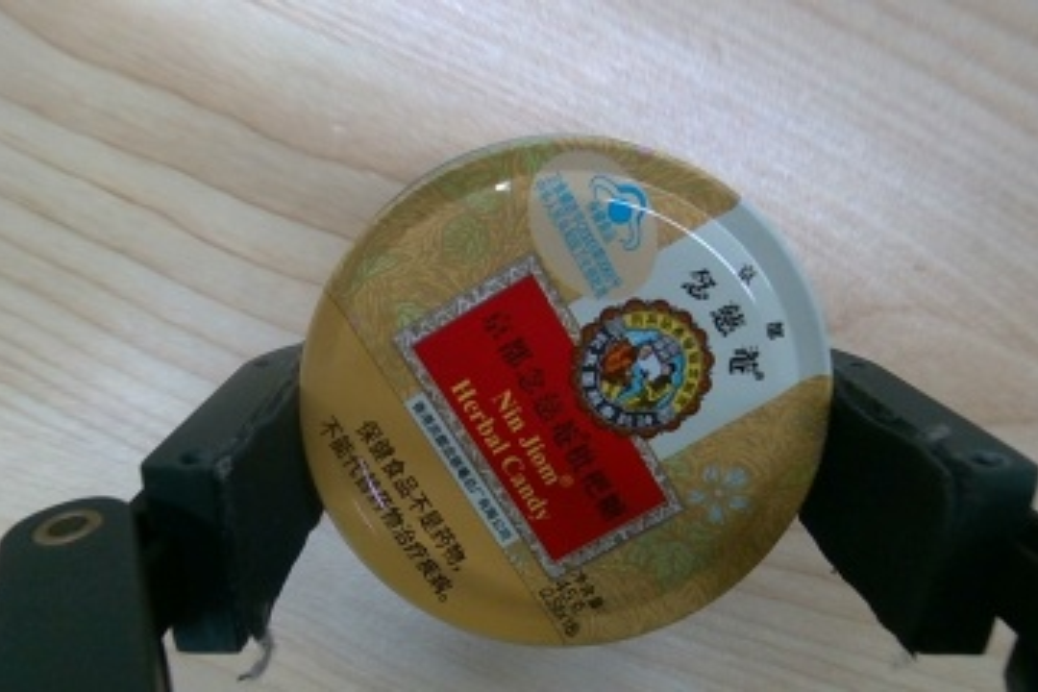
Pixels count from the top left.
I'm wondering whether the round gold candy tin at <563, 387> is less wide than 3 cm.
1. No
2. Yes
1. No
What's the range from the camera to the round gold candy tin at <563, 387>?
1. 15.3 cm
2. 7.1 cm
2. 7.1 cm
